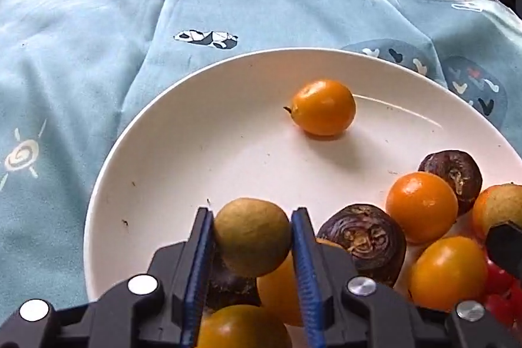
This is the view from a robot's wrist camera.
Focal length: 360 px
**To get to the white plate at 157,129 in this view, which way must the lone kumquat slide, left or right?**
left

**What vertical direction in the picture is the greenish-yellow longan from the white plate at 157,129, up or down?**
down

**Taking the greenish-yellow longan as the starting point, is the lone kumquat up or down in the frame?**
up

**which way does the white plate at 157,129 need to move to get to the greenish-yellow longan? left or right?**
right

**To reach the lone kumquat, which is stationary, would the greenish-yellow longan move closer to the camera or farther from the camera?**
farther

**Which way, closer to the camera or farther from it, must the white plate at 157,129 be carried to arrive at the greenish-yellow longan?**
closer

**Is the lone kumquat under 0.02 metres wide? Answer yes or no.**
no

